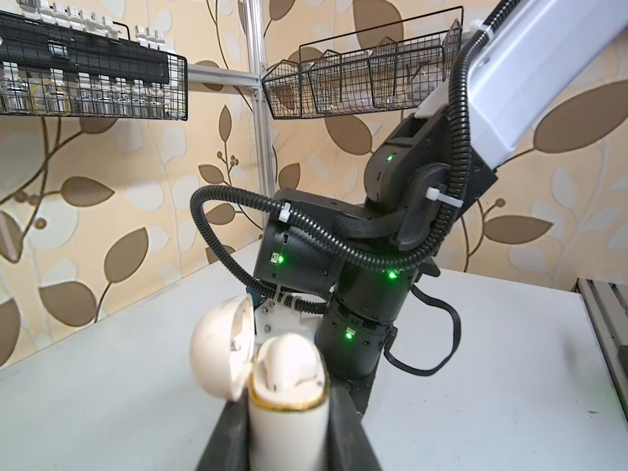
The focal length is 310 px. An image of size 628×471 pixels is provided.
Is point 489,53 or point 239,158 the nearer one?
point 489,53

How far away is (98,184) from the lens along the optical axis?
52.5 cm

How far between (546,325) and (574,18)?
0.426 metres

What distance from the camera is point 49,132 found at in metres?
0.453

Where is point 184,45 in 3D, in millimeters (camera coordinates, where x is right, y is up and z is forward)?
(-286, 389, 644)

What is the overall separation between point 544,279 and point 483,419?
0.424m

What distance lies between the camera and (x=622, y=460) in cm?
30.2

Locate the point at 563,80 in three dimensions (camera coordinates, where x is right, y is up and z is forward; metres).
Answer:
(0.157, 0.092, 0.207)

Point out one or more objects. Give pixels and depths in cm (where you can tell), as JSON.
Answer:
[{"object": "divided wire basket", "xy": [359, 86]}, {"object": "cream charging case", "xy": [286, 447], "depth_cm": 7.3}, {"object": "white worktop", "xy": [65, 409], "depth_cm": 35.2}]

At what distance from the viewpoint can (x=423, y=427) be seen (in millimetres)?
332

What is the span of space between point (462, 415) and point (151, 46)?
592mm

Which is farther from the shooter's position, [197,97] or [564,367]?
[197,97]

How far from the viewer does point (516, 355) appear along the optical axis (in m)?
0.428

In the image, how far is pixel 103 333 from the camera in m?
0.492

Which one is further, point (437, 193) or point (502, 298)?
point (502, 298)

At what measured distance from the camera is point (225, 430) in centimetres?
7.3

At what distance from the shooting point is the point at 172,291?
0.620 meters

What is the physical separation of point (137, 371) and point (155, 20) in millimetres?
608
